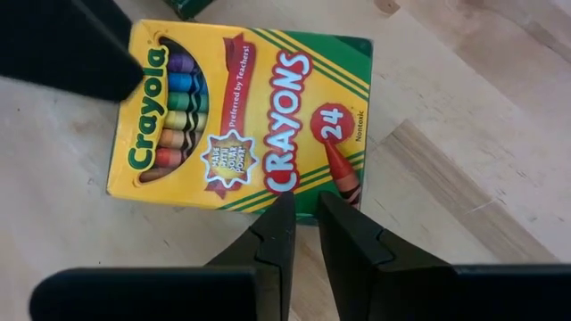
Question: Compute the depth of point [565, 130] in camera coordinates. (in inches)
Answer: About 5.4 in

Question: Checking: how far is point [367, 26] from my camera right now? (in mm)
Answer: About 150 mm

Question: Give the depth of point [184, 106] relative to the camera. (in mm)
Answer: About 112 mm

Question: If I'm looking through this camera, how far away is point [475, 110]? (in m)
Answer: About 0.141 m

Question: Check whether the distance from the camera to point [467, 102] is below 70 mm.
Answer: Nope

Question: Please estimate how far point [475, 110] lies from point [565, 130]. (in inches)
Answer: About 1.7 in

